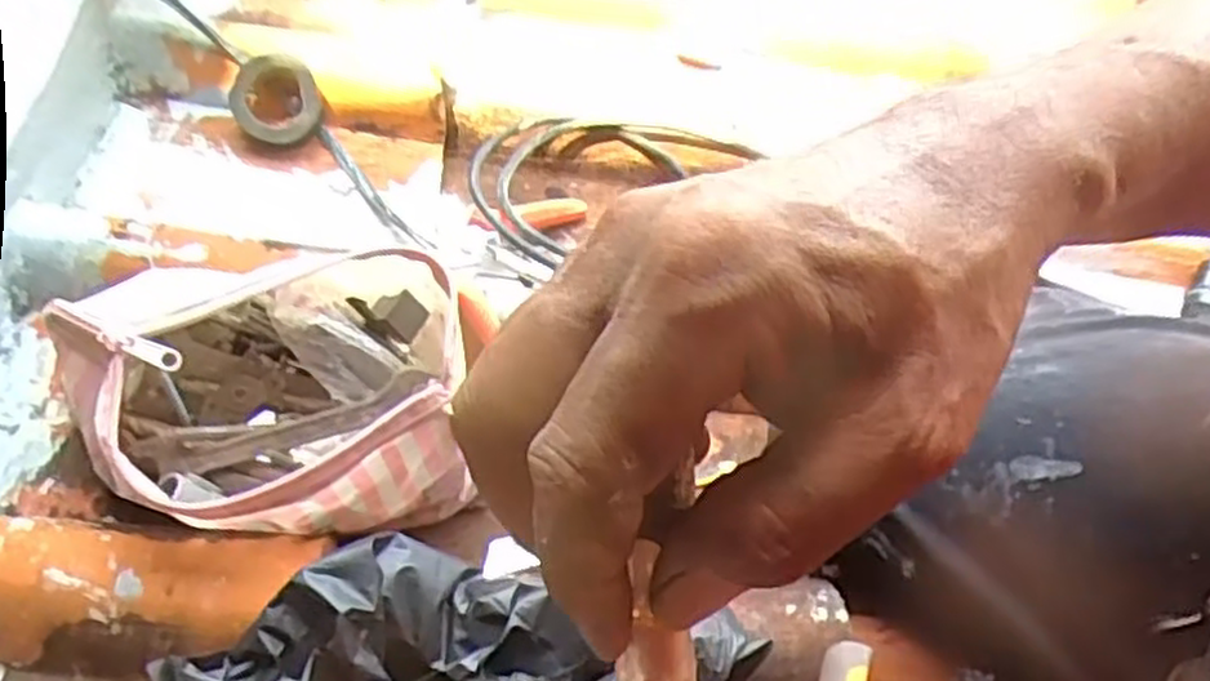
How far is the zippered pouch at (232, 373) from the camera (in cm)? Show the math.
Opposite edges: (56, 368), (465, 368)
Real size ≈ 19.2 cm
Size in pixels = 465 − 56 = 409 px
Focal length ≈ 950 px
Depth = focal length × real size ÷ size in pixels = 950 × 19.2 ÷ 409 = 44.6 cm
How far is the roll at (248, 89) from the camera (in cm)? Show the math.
Opposite edges: (228, 100), (323, 100)
Real size ≈ 6.1 cm
Size in pixels = 323 − 228 = 95 px
Depth = focal length × real size ÷ size in pixels = 950 × 6.1 ÷ 95 = 61.0 cm
